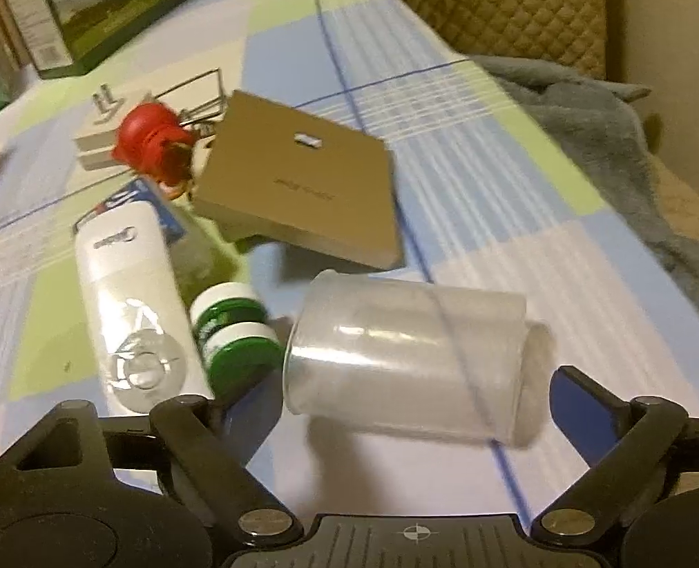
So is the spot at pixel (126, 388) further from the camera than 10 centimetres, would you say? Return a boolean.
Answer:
True
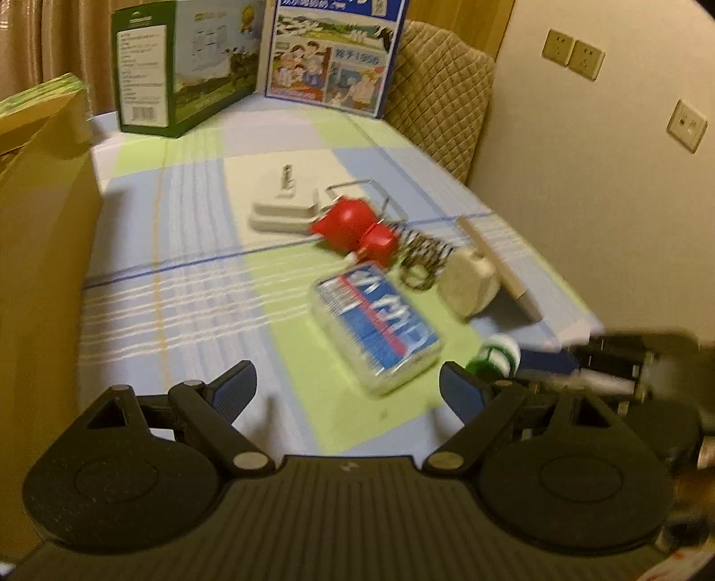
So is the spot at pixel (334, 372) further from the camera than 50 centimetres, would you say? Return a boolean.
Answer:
False
